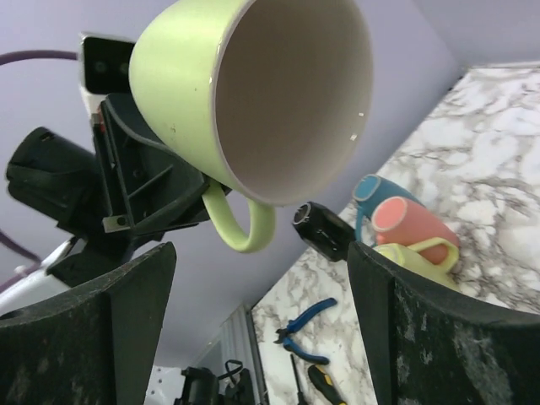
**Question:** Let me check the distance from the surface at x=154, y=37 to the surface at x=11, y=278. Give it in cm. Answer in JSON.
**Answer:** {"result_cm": 39.4}

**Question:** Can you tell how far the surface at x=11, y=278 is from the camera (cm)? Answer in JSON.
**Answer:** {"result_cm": 38.3}

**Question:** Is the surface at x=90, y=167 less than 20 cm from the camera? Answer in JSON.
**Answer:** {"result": false}

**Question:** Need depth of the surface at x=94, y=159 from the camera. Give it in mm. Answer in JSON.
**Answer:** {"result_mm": 292}

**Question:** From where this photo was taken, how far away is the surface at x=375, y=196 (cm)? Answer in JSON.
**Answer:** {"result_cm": 50.2}

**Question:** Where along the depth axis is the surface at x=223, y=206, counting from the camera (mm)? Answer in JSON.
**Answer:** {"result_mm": 174}

